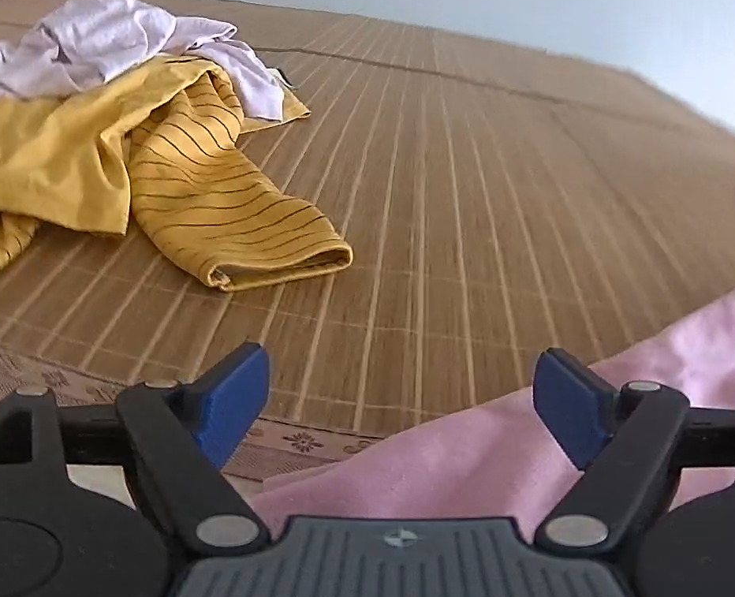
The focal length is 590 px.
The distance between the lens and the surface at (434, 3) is 172 centimeters.
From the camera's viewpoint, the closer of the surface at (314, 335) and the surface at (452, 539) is the surface at (452, 539).
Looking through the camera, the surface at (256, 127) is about 56 centimeters away.
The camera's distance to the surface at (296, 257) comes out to 36 centimeters.
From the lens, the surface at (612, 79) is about 143 centimeters away.
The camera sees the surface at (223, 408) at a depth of 11 centimeters.
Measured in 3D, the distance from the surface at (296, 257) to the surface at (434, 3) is 166 centimeters.
